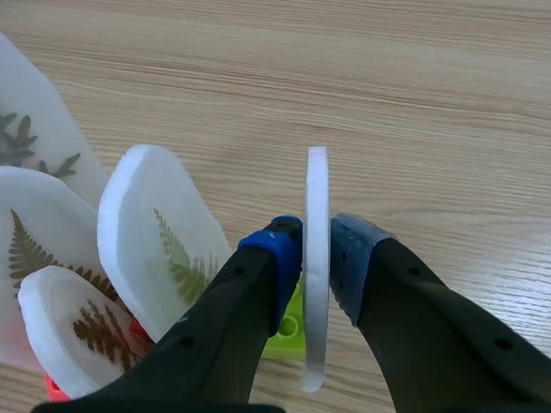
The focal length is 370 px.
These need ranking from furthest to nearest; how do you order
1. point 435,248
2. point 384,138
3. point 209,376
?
point 384,138 > point 435,248 > point 209,376

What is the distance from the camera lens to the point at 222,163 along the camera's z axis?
0.234 metres

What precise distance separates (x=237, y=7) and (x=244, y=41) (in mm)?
49

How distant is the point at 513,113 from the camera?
24.7 cm

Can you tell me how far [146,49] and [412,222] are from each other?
0.244 metres

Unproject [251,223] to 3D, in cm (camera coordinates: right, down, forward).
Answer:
(-1.3, 1.0, 21.0)

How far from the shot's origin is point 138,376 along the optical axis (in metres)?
0.070

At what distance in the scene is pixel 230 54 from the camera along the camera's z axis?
291 mm

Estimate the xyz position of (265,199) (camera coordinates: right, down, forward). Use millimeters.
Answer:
(-6, -4, 218)

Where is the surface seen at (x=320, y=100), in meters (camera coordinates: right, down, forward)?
(0.032, -0.074, 0.259)

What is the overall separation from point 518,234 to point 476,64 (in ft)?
0.480

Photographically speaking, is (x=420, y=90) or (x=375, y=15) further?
(x=375, y=15)

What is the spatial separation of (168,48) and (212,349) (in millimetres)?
280

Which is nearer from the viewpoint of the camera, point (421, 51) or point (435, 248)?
point (435, 248)

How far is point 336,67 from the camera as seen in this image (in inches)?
10.92

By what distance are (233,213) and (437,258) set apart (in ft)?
0.377

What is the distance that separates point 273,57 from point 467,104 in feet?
0.479

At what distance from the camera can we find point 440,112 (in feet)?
0.819

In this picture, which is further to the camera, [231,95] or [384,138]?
[231,95]

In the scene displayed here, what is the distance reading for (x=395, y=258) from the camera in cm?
11.2

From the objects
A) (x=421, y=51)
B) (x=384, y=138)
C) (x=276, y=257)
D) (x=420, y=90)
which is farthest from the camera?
(x=421, y=51)

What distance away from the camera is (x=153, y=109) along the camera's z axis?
26.3cm

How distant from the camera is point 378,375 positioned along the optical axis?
16.5 centimetres
